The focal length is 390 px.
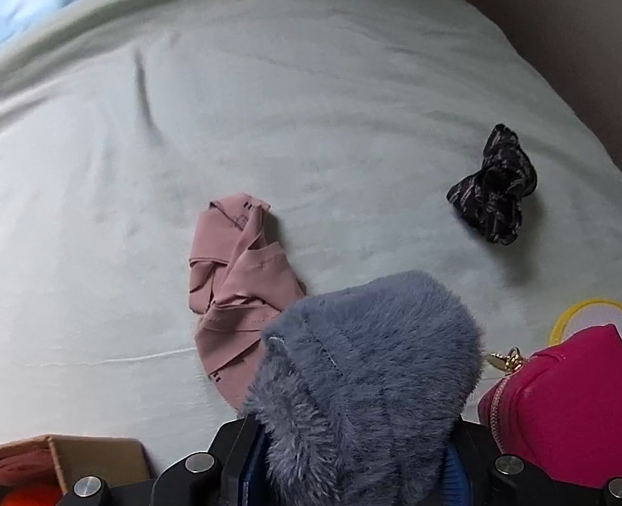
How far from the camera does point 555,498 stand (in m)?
0.053

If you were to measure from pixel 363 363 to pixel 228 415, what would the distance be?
0.523ft

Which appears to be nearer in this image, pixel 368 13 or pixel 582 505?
pixel 582 505

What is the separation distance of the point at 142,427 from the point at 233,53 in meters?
0.340

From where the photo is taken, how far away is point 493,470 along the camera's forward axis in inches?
2.57

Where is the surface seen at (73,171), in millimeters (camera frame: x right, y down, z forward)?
(-219, -79, 303)

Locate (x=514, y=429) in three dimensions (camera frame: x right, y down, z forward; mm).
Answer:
(74, 63, 117)

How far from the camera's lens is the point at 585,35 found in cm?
39.6

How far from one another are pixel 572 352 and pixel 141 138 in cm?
34.4

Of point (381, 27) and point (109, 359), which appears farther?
point (381, 27)

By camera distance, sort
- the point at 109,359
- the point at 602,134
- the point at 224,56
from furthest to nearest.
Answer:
1. the point at 602,134
2. the point at 224,56
3. the point at 109,359

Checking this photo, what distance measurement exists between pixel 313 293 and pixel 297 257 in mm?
28

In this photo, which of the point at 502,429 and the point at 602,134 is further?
the point at 602,134

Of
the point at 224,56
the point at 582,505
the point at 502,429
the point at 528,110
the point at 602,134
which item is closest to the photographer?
the point at 582,505

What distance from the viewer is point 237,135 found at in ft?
1.004

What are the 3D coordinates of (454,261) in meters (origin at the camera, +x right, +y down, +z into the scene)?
(0.098, 0.004, 0.254)

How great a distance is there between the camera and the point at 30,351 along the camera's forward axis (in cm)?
23.5

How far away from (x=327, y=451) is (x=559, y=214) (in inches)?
11.17

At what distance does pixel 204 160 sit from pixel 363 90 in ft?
0.490

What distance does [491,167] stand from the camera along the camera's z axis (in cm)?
23.8

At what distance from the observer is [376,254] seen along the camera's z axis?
0.258 m

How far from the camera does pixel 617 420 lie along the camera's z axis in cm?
10.5

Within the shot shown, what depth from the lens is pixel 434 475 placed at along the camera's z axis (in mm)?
79
